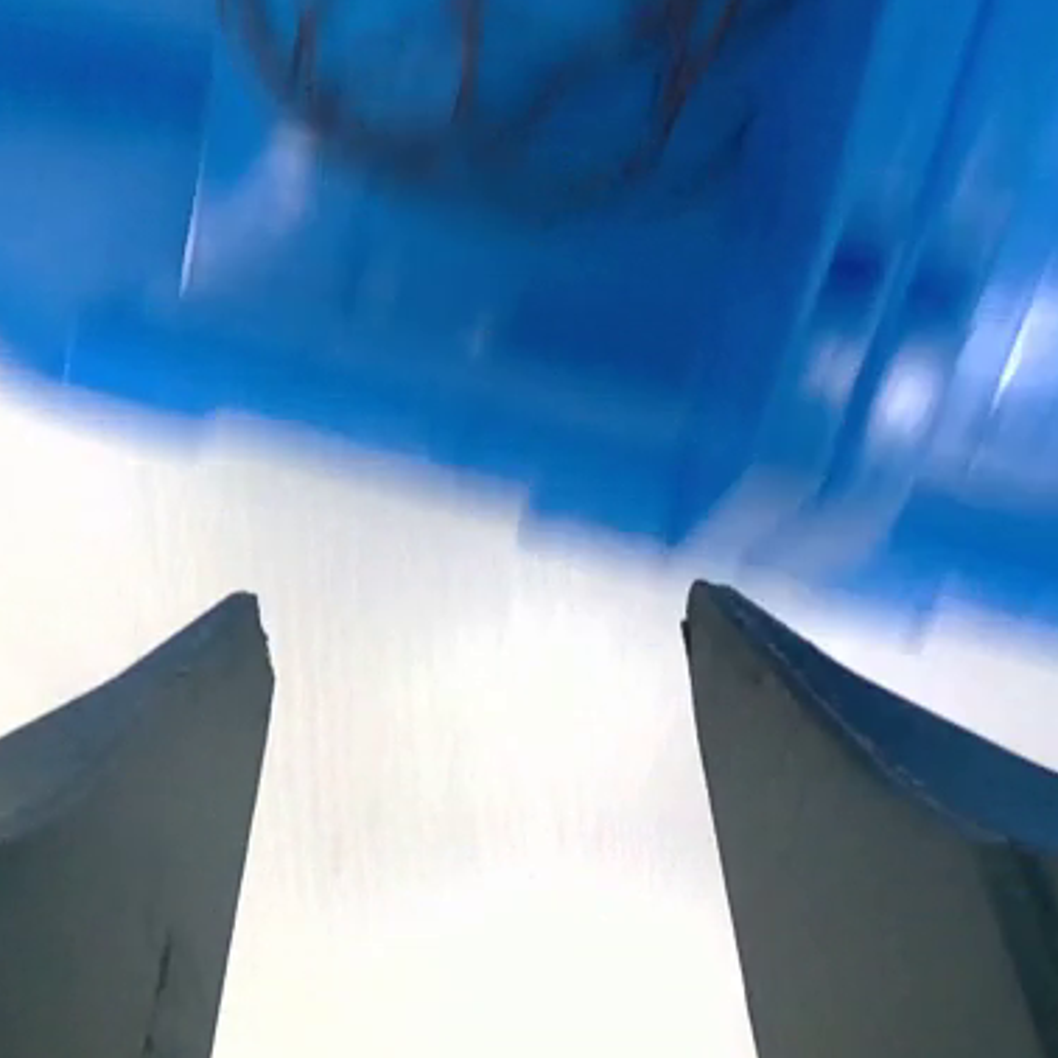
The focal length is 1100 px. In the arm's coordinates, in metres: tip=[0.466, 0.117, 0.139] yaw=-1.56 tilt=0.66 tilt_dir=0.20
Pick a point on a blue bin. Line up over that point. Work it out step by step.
Blue bin: pixel (1023, 331)
Spot straight below the gripper: (536, 487)
Gap right in the picture ~ 0.103 m
Gap up in the picture ~ 0.027 m
Picture right, in the arm's axes = (cos(yaw), sin(yaw)) = (cos(-1.56), sin(-1.56)) = (0.011, -1.000)
Picture up, in the arm's axes = (-sin(yaw), cos(yaw)) = (1.000, 0.011)
Move = gap right * picture right + gap up * picture up = 0.103 * (0.011, -1.000) + 0.027 * (1.000, 0.011) = (0.028, -0.103) m
New position = tip + move = (0.466, 0.117) + (0.028, -0.103) = (0.494, 0.014) m
Distance to move = sqrt(0.028**2 + (-0.103)**2) = 0.107 m
Lined up before the move (within 0.02 m)? 0.107 >= 0.02, so no
